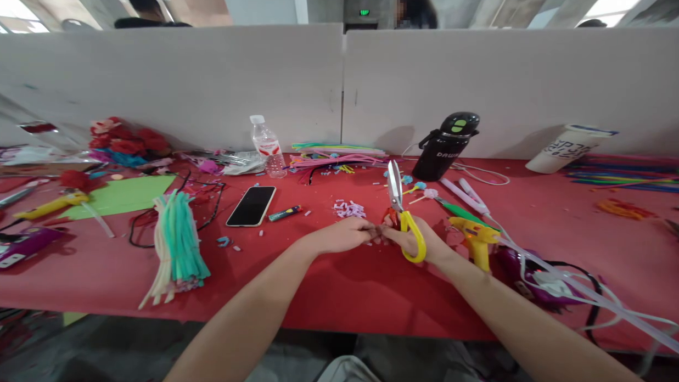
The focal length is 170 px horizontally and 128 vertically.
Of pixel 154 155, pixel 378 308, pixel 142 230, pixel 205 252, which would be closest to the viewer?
pixel 378 308

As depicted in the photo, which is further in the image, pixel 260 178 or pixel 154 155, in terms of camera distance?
pixel 154 155

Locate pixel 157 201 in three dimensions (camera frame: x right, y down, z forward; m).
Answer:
(-0.432, 0.032, 0.389)

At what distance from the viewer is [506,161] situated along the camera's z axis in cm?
64.4

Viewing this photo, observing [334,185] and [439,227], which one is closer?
[439,227]

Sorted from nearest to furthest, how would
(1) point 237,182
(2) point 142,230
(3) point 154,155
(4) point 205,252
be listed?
1. (4) point 205,252
2. (2) point 142,230
3. (1) point 237,182
4. (3) point 154,155

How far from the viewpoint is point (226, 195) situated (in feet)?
1.501

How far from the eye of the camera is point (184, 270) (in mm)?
261

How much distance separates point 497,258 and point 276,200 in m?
0.497

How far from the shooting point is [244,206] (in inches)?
16.48

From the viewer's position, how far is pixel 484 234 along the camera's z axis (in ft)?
0.925

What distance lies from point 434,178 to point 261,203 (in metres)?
0.497

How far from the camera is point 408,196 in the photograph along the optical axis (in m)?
0.467

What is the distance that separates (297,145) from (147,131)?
1.714ft

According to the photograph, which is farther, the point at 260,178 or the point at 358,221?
the point at 260,178

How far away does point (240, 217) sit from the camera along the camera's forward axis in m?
0.388

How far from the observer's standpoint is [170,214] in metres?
0.348

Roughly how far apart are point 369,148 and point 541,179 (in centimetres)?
54.9

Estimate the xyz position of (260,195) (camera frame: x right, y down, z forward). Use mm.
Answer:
(-214, 14, 452)

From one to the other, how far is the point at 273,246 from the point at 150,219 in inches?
13.02

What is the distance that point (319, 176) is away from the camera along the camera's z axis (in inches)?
21.00

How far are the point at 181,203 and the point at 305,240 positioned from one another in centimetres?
35.8

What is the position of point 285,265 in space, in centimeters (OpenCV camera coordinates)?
(-7.3, 13.3, 23.0)
